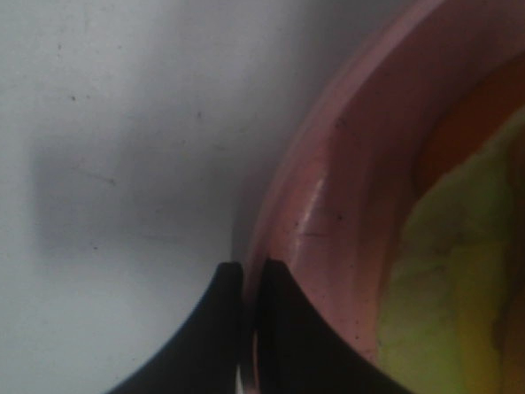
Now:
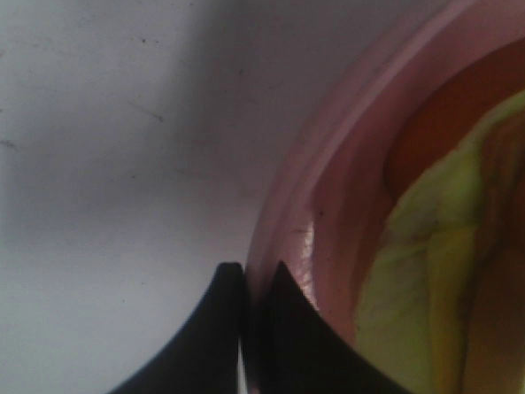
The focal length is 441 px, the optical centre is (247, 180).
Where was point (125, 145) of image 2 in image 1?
[69, 219]
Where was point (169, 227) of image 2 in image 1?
[144, 300]
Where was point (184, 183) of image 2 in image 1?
[149, 253]
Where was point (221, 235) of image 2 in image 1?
hidden
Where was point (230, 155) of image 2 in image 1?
[198, 216]
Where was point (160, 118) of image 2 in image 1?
[101, 185]
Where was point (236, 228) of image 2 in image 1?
hidden
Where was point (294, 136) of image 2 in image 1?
[277, 185]
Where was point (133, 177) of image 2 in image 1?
[87, 252]
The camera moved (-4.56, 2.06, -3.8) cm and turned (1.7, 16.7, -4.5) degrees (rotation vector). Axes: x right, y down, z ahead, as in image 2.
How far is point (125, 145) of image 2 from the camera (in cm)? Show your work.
Same point in image 1: (69, 219)
Lens distortion: small
Corrected for the turn = (69, 219) rotated by (-1.7, -16.7, 4.5) degrees = (-111, 218)
Parallax in x = -111 - 125 = -236 px
Pixels from centre = -111 - 247 = -358 px
Depth = (focal length * move right - pixels from centre * move ahead) / parallax = (441 * (-4.56) - (-358) * (-3.8)) / (-236) = (-2010.96 - 1360.4) / (-236) = -3371.36 / (-236) = 14.3 cm
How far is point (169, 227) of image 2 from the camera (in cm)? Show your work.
Same point in image 1: (144, 300)
Lens distortion: small
Corrected for the turn = (144, 300) rotated by (-1.7, -16.7, 4.5) degrees = (-19, 315)
Parallax in x = -19 - 169 = -188 px
Pixels from centre = -19 - 247 = -266 px
Depth = (focal length * move right - pixels from centre * move ahead) / parallax = (441 * (-4.56) - (-266) * (-3.8)) / (-188) = (-2010.96 - 1010.8) / (-188) = -3021.76 / (-188) = 16.1 cm
